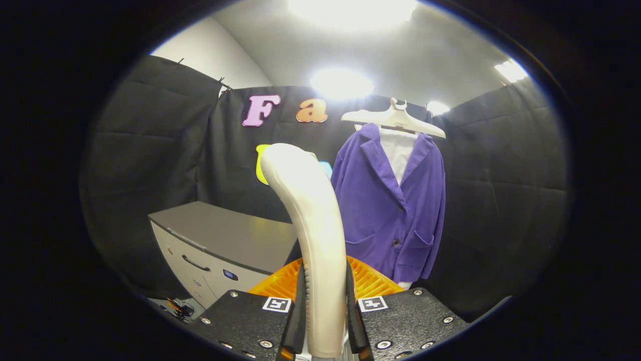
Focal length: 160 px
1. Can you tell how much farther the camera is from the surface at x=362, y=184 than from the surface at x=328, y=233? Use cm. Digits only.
35.3
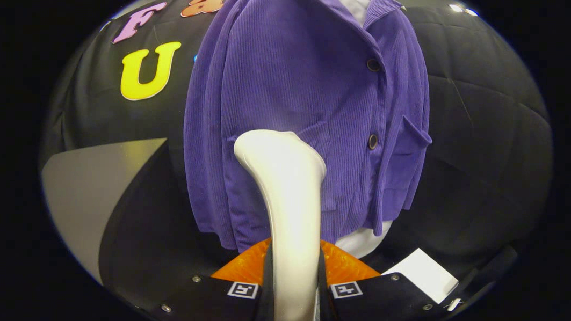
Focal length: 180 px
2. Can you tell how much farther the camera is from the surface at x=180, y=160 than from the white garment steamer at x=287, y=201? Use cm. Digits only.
57.9
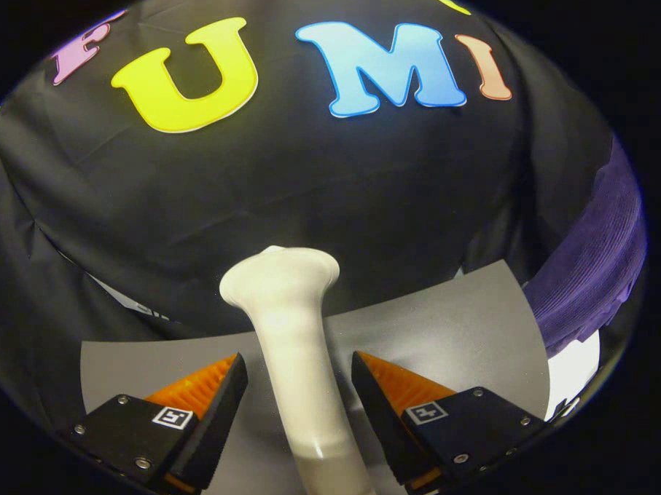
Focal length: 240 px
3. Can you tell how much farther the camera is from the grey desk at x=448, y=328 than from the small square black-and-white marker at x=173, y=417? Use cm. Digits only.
11.6
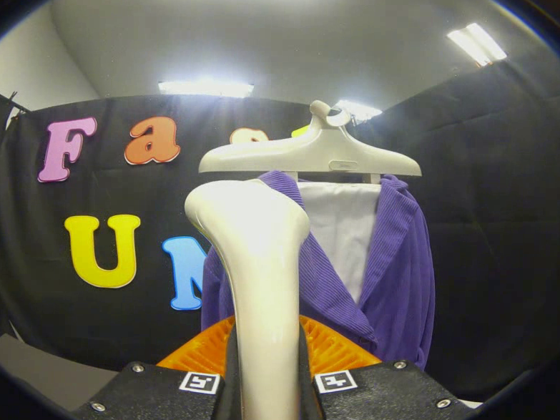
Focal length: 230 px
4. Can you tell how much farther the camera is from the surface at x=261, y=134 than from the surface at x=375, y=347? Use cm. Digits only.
72.9
